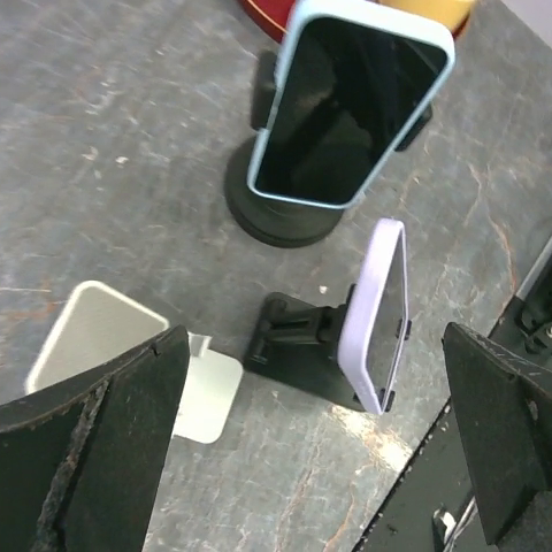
Prompt: Versus the round black pedestal stand at (286,224), is the phone at (363,66) closer or farther in camera depth?
Response: Closer.

Prompt: hey, is the gripper to the right of the round black pedestal stand at (286,224) right now? Reply YES or NO.
Response: YES.

Prompt: For the phone at (363,66) to reach the round black pedestal stand at (286,224), which vertical direction in the image does it need to move?
Response: Down.

